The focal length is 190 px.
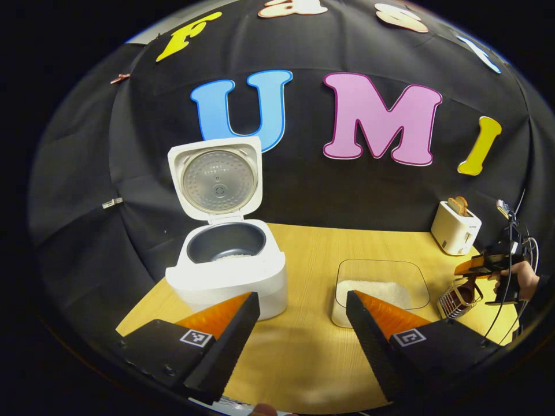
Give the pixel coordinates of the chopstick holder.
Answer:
(455, 297)

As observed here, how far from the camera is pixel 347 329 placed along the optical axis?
0.300 meters

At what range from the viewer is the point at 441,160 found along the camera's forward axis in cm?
40.6

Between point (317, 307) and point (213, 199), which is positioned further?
point (213, 199)

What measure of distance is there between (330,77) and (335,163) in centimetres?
29.7

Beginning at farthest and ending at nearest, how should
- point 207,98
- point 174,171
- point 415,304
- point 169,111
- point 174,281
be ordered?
point 169,111 → point 207,98 → point 174,171 → point 415,304 → point 174,281

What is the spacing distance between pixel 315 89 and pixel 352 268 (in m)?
0.535

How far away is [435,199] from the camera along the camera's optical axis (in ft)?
1.655

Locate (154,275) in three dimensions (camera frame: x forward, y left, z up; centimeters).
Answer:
(72.0, 62.9, -36.6)

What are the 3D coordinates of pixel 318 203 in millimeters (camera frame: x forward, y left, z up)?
(636, -142, 20)

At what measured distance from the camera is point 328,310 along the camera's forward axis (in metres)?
0.365

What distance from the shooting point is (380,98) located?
35.9cm

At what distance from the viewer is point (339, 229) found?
0.713m

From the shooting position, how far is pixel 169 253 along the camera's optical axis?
2.633ft

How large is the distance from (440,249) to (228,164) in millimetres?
817

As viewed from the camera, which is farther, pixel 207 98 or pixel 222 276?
pixel 207 98

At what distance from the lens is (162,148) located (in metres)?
0.610

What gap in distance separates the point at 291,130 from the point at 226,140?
192 millimetres
